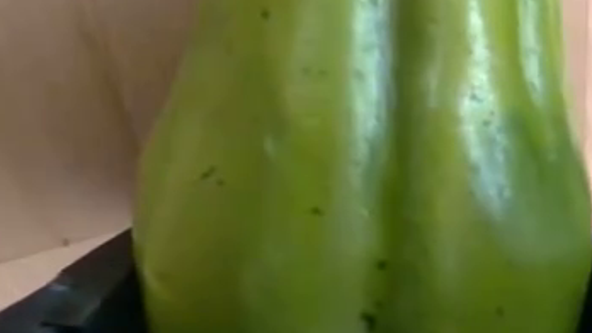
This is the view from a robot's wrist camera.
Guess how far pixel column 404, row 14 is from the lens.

roughly 0.064 m

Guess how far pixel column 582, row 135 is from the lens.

roughly 0.129 m

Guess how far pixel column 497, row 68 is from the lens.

roughly 0.066 m

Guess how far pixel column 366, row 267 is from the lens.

roughly 0.064 m

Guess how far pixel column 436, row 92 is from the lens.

roughly 0.064 m

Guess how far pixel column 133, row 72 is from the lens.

roughly 0.106 m

